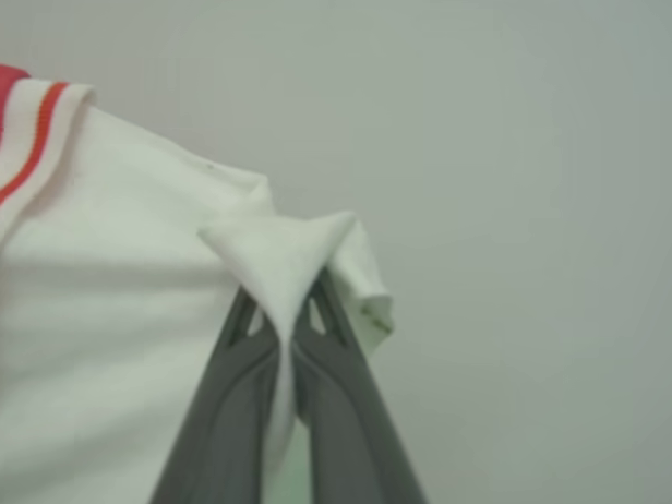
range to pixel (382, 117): 23.4 centimetres.
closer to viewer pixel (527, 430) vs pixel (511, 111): Pixel (511, 111).
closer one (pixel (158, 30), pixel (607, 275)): Pixel (158, 30).
